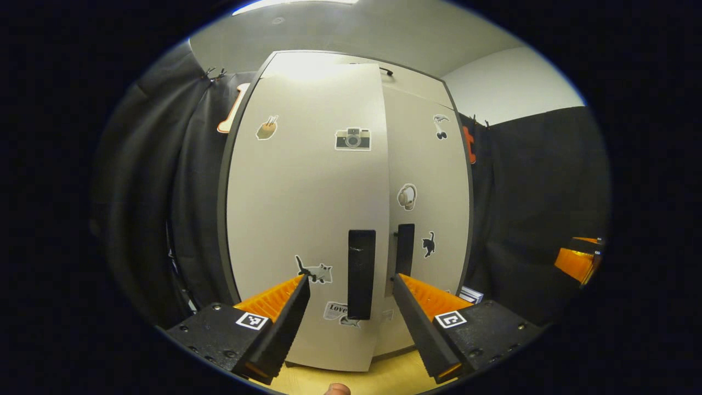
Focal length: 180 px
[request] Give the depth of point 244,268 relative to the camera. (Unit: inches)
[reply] around 8.4 inches
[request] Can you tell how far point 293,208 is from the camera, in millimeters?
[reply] around 214 millimeters
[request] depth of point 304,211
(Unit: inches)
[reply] around 8.4 inches
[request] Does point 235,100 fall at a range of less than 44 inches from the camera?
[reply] yes
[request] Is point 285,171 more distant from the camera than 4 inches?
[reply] yes
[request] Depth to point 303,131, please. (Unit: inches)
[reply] around 8.7 inches
